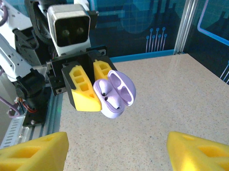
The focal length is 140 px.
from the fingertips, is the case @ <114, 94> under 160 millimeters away yes
